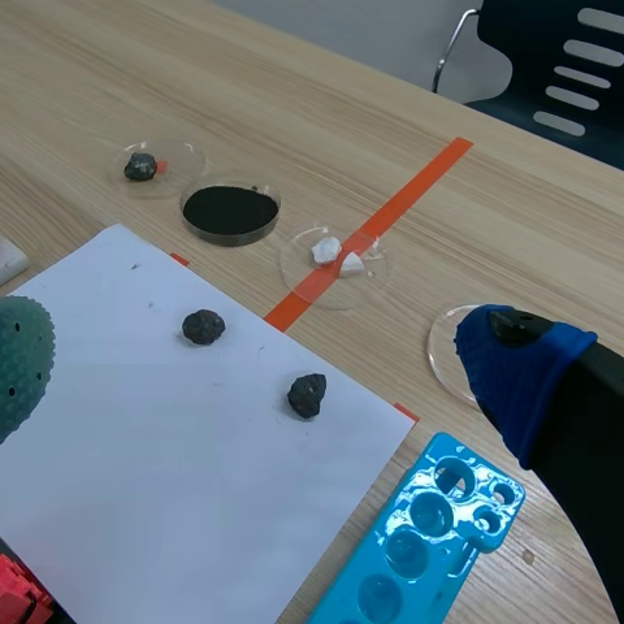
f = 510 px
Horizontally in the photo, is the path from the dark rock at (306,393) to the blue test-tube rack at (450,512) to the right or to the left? Right.
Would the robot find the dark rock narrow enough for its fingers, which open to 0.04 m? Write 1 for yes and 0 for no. 1
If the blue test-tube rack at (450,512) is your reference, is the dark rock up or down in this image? Up.
